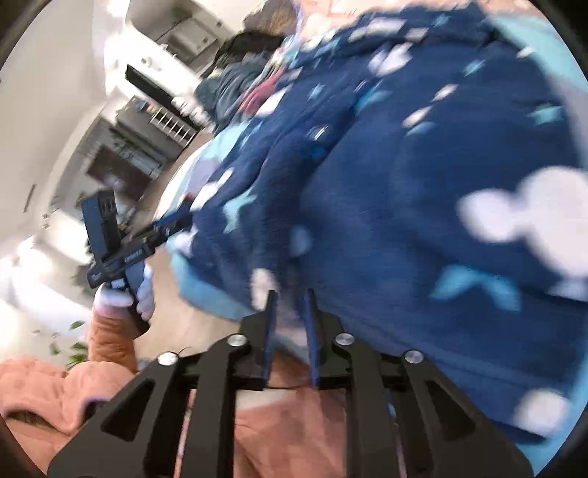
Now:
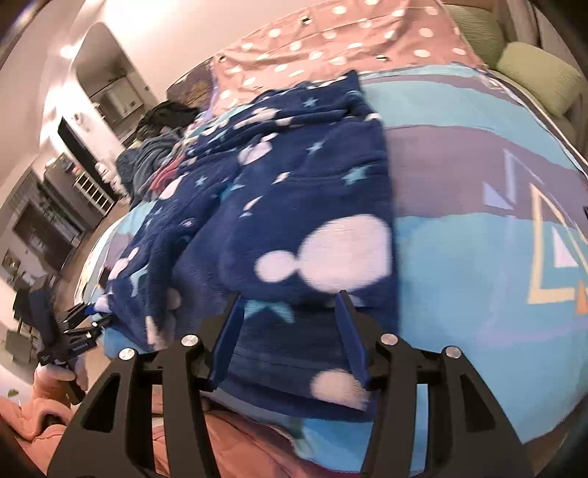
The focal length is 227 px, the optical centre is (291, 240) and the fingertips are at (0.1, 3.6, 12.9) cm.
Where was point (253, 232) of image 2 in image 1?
[444, 153]
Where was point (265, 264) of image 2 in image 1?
[473, 209]
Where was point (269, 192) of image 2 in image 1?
[444, 104]
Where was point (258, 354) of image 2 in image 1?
[452, 356]
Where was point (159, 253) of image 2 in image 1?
[284, 169]
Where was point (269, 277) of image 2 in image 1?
[485, 232]
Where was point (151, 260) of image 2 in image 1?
[263, 181]
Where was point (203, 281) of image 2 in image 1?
[366, 221]
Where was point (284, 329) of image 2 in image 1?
[503, 320]
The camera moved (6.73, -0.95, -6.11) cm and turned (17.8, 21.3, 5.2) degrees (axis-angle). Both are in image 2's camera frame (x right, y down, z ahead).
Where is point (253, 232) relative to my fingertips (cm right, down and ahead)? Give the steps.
Same point in image 1: (444, 153)
Lens distortion: too large to triangulate
Depth by eye ≈ 18.4 cm
Right of the camera = (x − centre x) × depth ÷ focal length = (253 − 291) × 18.4 ÷ 227 = -3.1 cm
Down from the camera = (y − centre y) × depth ÷ focal length = (232 − 240) × 18.4 ÷ 227 = -0.6 cm
From the fingertips = (right, down, depth) − fingertips = (-3.1, -0.6, 18.4) − (0.1, 3.6, 12.9) = (-3.2, -4.2, 5.5) cm
Would the fingertips close on that exact spot? no
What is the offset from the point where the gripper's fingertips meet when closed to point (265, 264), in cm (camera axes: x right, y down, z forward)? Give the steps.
Same point in image 1: (473, 209)
Lens distortion: too large to triangulate
Depth by eye ≈ 16.1 cm
Right of the camera = (x − centre x) × depth ÷ focal length = (265 − 291) × 16.1 ÷ 227 = -1.8 cm
Down from the camera = (y − centre y) × depth ÷ focal length = (264 − 240) × 16.1 ÷ 227 = 1.7 cm
From the fingertips = (right, down, depth) − fingertips = (-1.8, 1.7, 16.1) − (0.1, 3.6, 12.9) = (-1.9, -1.9, 3.2) cm
Would the fingertips close on that exact spot? no
